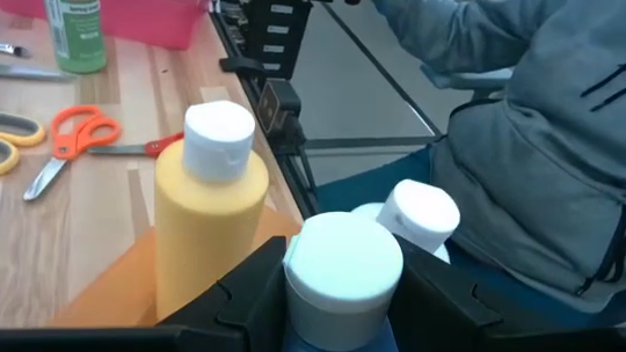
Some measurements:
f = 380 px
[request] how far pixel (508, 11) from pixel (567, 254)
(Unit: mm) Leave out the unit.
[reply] 461
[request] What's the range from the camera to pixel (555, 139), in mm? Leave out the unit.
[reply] 602
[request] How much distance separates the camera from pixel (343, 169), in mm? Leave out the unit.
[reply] 1793
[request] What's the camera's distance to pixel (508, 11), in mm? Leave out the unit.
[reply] 732
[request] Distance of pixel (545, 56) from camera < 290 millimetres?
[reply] no
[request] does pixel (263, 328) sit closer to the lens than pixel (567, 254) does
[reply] yes
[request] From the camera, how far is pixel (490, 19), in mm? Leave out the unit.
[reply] 766
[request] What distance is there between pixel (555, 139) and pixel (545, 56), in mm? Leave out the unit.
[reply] 147
